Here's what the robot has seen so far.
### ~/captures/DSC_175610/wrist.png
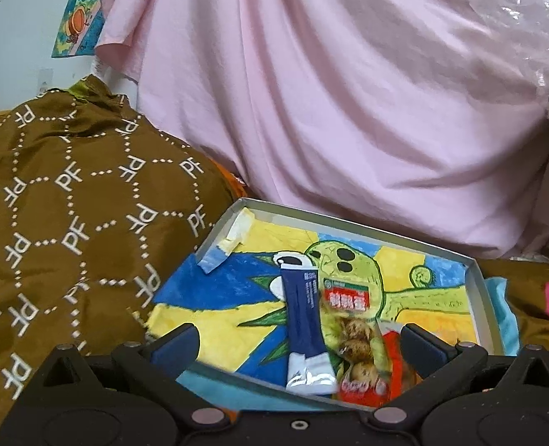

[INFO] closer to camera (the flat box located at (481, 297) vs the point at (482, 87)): The flat box located at (481, 297).
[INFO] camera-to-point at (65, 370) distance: 7.4 cm.
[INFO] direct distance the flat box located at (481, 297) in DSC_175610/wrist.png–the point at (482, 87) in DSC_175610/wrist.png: 36.0 cm.
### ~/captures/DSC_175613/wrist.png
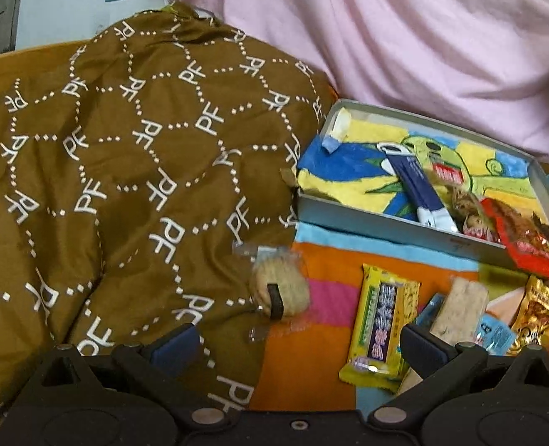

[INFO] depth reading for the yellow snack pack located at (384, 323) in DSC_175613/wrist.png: 22.7 cm.
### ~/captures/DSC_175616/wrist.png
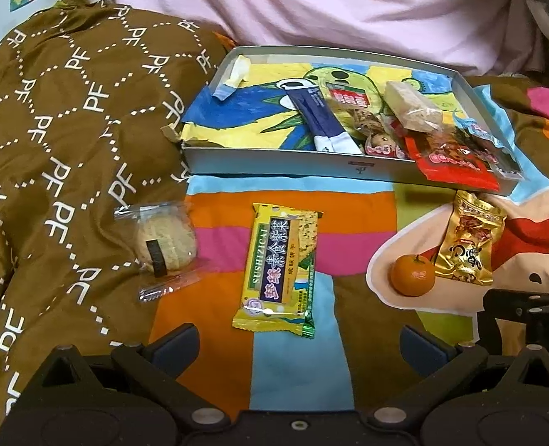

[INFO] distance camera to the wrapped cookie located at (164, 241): 21.8 cm.
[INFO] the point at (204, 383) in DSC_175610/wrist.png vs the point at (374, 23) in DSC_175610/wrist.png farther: The point at (374, 23) in DSC_175610/wrist.png.
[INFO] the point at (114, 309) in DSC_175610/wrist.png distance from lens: 23.6 cm.
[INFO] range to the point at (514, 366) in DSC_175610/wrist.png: 6.2 cm.
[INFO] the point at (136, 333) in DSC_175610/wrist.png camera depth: 24.6 cm.
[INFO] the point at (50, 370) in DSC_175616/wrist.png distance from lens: 6.7 cm.
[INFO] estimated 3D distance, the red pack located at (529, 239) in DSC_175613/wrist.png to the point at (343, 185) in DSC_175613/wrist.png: 22.4 cm.
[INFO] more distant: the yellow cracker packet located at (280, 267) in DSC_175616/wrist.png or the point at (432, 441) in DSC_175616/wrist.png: The yellow cracker packet located at (280, 267) in DSC_175616/wrist.png.
